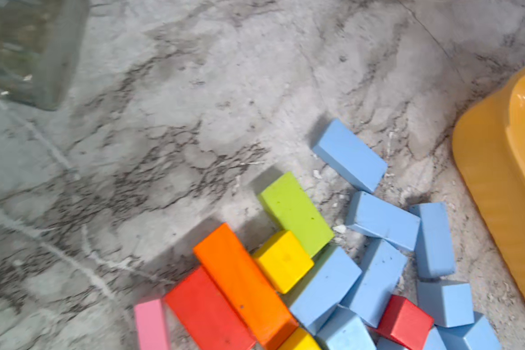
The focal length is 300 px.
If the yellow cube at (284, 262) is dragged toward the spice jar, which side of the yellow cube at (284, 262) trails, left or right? right
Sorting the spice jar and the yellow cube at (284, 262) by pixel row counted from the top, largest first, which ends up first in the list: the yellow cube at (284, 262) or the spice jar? the yellow cube
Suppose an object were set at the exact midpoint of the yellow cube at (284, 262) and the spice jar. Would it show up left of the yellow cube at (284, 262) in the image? yes
